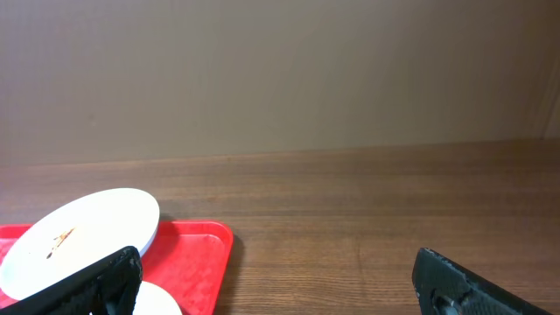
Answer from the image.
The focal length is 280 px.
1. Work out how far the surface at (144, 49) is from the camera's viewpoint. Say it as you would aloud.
Fifty-four centimetres
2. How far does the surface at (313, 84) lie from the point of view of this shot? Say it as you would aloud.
Fifty-five centimetres
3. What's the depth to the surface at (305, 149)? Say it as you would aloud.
Sixty-one centimetres
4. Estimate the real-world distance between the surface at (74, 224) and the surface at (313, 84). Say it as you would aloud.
Forty-six centimetres
